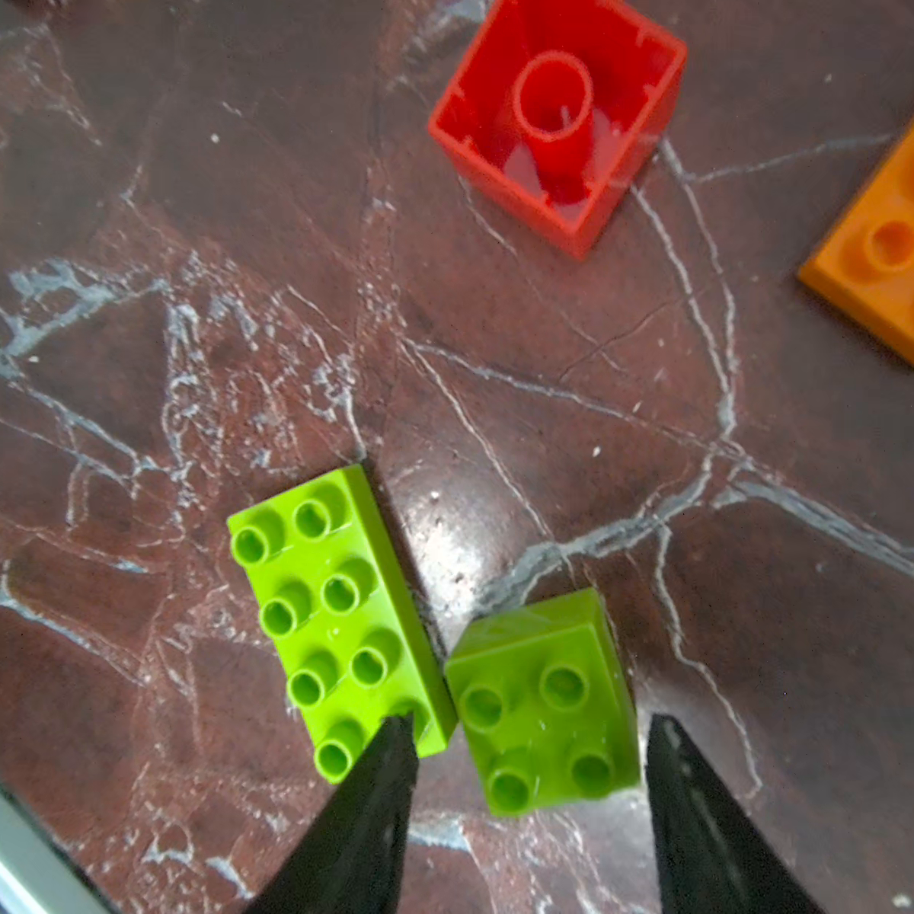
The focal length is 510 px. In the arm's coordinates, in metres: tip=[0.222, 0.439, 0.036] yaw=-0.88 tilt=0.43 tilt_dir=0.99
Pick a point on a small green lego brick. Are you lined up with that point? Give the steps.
Small green lego brick: pixel (544, 705)
Spot straight below the gripper: (532, 729)
Gap right in the picture ≈ 0.002 m
Gap up in the picture ≈ 0.004 m
Picture right, in the arm's axes = (cos(yaw), sin(yaw)) = (cos(-0.88), sin(-0.88)) = (0.637, -0.771)
Picture up, in the arm's axes = (-sin(yaw), cos(yaw)) = (0.771, 0.637)
Move = gap right · picture right + gap up · picture up = 0.002 · (0.637, -0.771) + 0.004 · (0.771, 0.637) = (0.004, 0.001) m
Goal = tip + move = (0.222, 0.439) + (0.004, 0.001) = (0.226, 0.440) m
Length of the move = √(0.004² + 0.001²) = 0.004 m
Lined up (within 0.02 m)? 0.004 < 0.02, so yes
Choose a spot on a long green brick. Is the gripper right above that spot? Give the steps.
Long green brick: pixel (340, 609)
Spot straight below the gripper: (532, 729)
Gap right in the picture ≈ -0.043 m
Gap up in the picture ≈ 0.017 m
Picture right, in the arm's axes = (cos(yaw), sin(yaw)) = (cos(-0.88), sin(-0.88)) = (0.637, -0.771)
Picture up, in the arm's axes = (-sin(yaw), cos(yaw)) = (0.771, 0.637)
Move = gap right · picture right + gap up · picture up = -0.043 · (0.637, -0.771) + 0.017 · (0.771, 0.637) = (-0.014, 0.044) m
Goal = tip + move = (0.222, 0.439) + (-0.014, 0.044) = (0.208, 0.483) m
Length of the move = √((-0.014)² + 0.044²) = 0.046 m
Lined up (within 0.02 m)? 0.046 ≥ 0.02, so no
